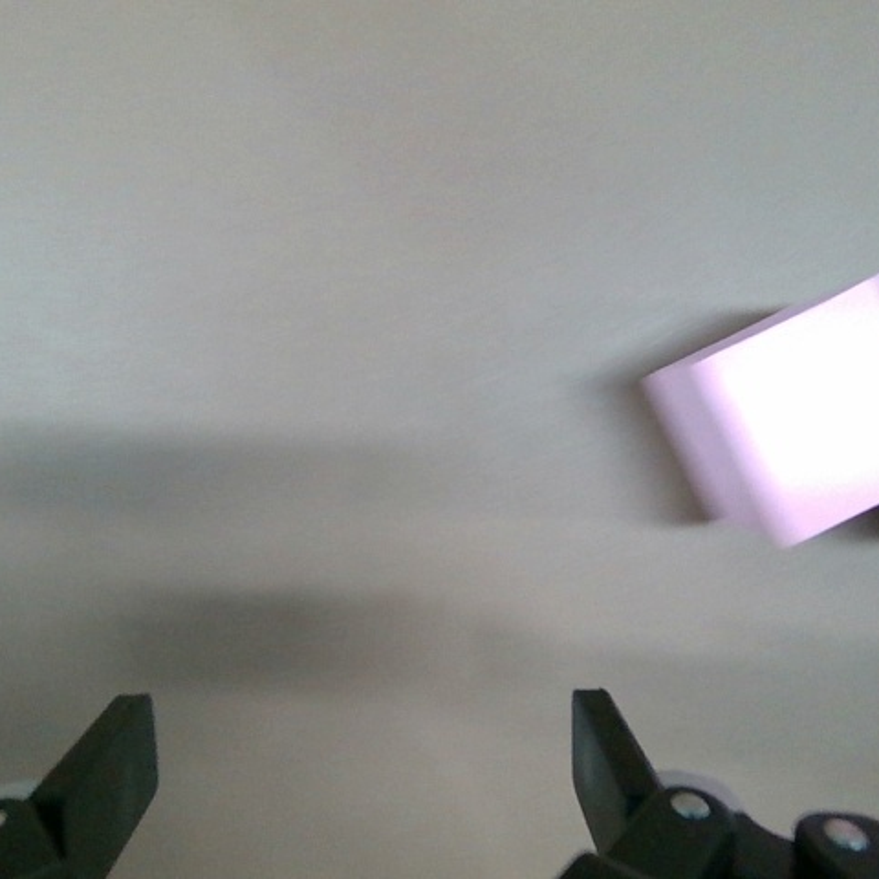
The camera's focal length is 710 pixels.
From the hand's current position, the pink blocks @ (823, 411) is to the right.
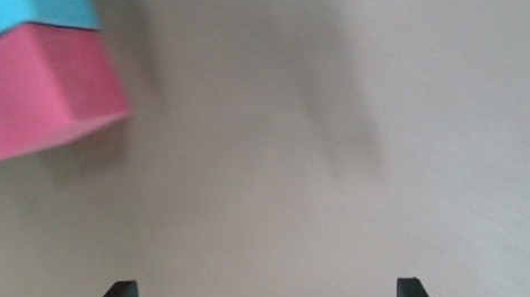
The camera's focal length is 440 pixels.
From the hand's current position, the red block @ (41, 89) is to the left.
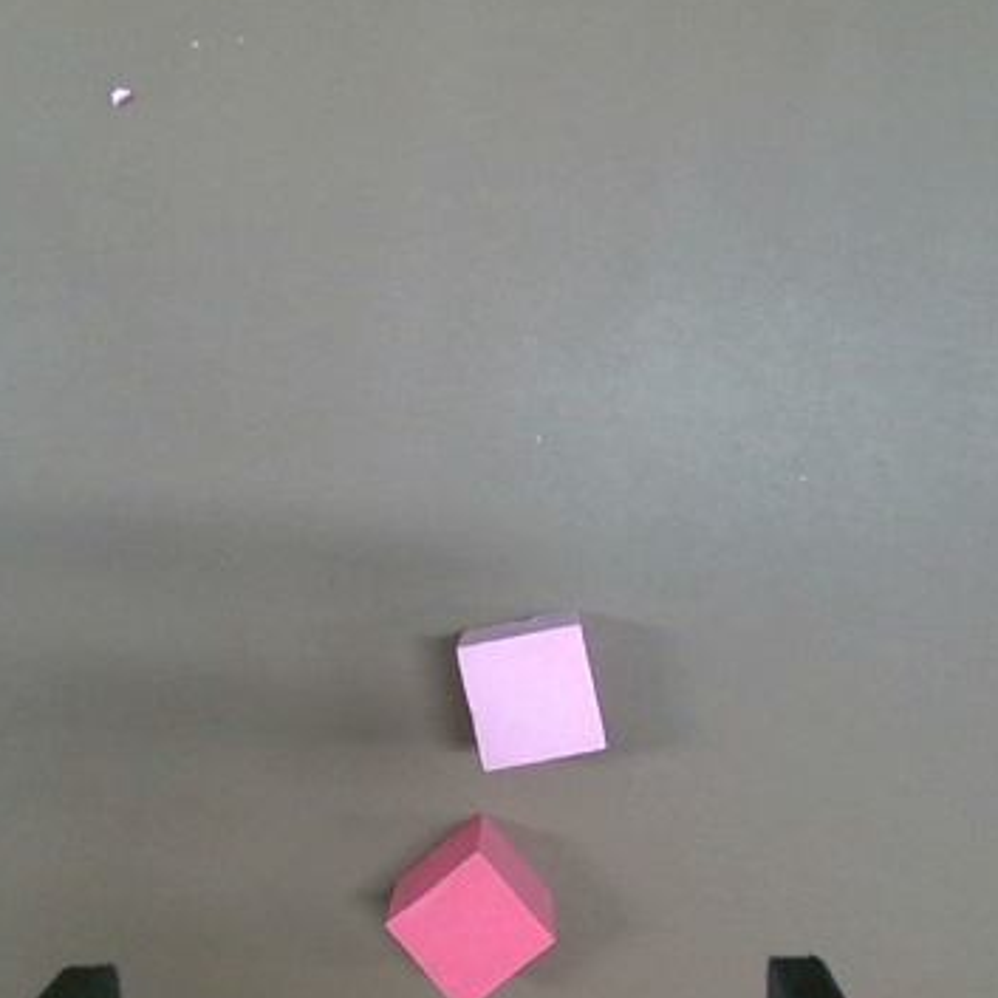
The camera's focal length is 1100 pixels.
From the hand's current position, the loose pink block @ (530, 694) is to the right.
